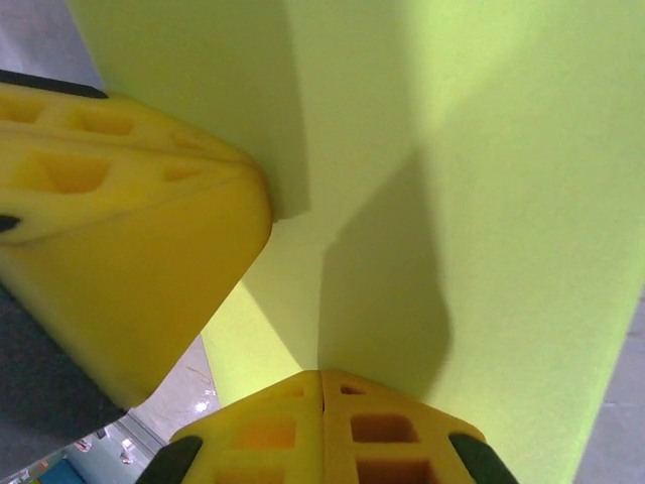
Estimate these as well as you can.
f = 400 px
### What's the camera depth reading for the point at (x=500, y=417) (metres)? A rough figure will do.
Around 0.07 m

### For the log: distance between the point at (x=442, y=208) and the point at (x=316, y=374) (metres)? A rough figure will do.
Around 0.05 m

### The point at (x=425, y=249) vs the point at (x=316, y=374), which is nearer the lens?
The point at (x=425, y=249)

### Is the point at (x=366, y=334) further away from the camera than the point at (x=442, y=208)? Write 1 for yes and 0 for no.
1

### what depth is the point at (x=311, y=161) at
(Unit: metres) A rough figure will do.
Around 0.06 m

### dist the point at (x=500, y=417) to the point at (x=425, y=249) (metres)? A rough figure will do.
Around 0.03 m

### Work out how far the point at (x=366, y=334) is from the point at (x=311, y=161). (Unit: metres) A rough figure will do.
Around 0.03 m

